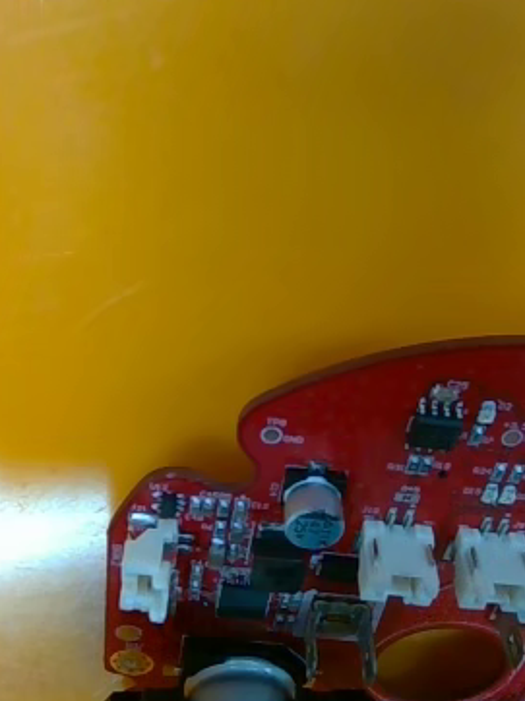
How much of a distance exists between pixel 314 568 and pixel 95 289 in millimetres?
45

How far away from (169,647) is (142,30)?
78mm

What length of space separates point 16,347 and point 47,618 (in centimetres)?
4.2

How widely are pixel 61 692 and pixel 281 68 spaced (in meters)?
0.093

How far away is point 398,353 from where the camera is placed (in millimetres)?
86

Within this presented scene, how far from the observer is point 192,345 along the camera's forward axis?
8.8 centimetres

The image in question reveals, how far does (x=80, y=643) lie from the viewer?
10.8 cm

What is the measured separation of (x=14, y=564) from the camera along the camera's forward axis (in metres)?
0.100

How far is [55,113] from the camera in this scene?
7.5 cm

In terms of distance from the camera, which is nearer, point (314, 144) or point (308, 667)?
point (314, 144)

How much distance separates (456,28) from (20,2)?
0.042 meters

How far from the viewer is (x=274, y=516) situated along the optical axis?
0.306 feet

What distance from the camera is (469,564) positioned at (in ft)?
0.307

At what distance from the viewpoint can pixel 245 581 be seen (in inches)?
3.85

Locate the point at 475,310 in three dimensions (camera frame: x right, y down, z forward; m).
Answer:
(0.025, -0.005, 0.089)

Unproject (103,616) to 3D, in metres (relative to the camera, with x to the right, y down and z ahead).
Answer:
(-0.022, 0.037, 0.106)

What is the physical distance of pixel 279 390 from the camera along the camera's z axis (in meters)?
0.088

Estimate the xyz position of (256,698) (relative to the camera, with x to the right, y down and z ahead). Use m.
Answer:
(-0.001, 0.043, 0.095)

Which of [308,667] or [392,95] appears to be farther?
[308,667]

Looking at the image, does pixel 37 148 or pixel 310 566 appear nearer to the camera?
pixel 37 148

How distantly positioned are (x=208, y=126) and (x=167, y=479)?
0.041m
